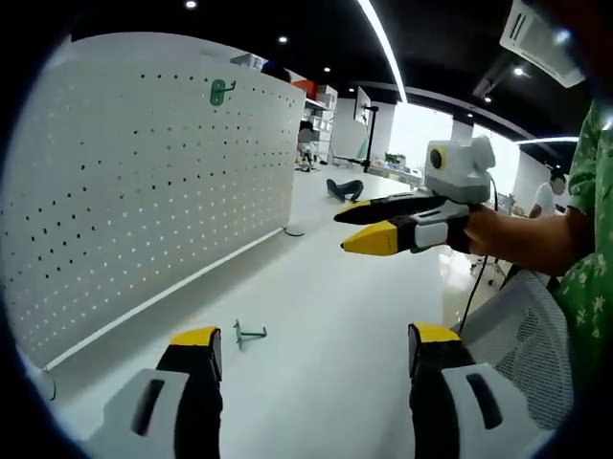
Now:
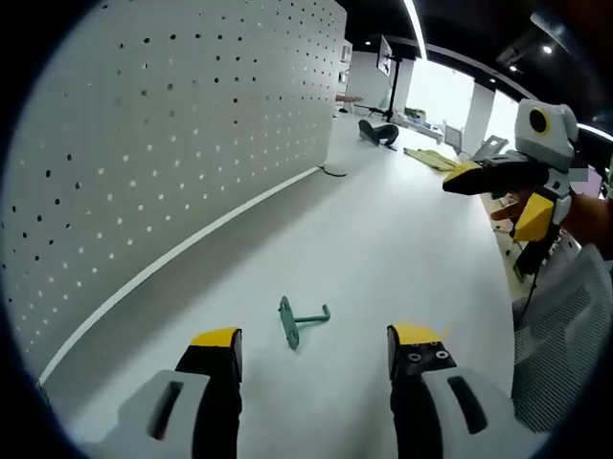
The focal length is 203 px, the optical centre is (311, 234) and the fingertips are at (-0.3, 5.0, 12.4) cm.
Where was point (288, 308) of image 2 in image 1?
[238, 326]
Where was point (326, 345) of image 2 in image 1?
[261, 351]
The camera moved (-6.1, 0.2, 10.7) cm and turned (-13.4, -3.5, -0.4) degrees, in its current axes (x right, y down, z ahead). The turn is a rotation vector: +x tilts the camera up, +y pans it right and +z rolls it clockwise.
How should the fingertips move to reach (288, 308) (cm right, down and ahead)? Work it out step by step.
In image 1: (238, 326)
Lens distortion: too large to triangulate
Depth ~ 15.2 cm
Right of the camera ~ -1.8 cm
Down from the camera ~ 5.9 cm
Offset = (right, down, depth) - fingertips = (-1.8, 5.9, 15.2) - (-0.3, 5.0, 12.4) = (-1.5, 0.9, 2.8) cm
Would closing now pinch that exact spot? no
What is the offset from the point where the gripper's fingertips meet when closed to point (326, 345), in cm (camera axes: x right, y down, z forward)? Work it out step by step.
In image 1: (261, 351)
Lens distortion: too large to triangulate
Depth ~ 14.7 cm
Right of the camera ~ 1.2 cm
Down from the camera ~ 9.1 cm
Offset = (right, down, depth) - fingertips = (1.2, 9.1, 14.7) - (-0.3, 5.0, 12.4) = (1.5, 4.1, 2.3) cm
Would closing now pinch that exact spot? no
